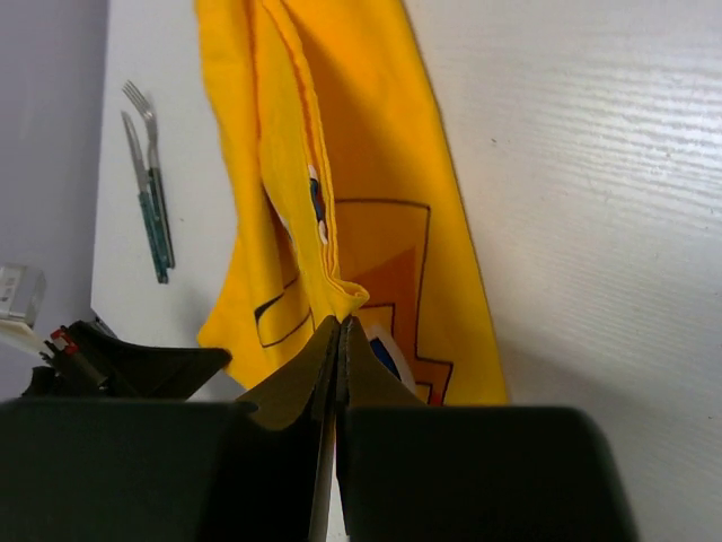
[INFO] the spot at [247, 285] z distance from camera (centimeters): 38.9
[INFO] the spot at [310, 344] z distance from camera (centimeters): 11.4
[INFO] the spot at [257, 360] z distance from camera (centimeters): 38.2
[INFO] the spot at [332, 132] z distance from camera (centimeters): 29.7
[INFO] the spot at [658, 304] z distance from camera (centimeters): 19.5
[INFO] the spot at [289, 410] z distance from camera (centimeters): 7.3
